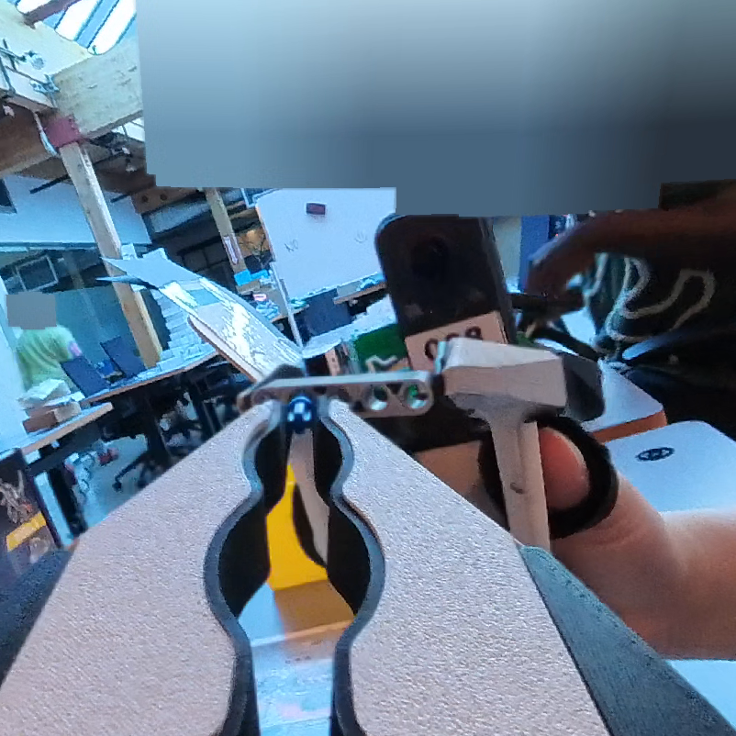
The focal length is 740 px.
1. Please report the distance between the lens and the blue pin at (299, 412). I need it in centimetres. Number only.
13
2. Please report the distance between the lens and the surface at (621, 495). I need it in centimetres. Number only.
25
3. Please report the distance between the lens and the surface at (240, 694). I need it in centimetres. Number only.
7
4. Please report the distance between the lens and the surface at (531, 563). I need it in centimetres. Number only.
9
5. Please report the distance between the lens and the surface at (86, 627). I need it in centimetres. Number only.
8
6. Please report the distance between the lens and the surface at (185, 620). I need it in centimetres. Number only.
8
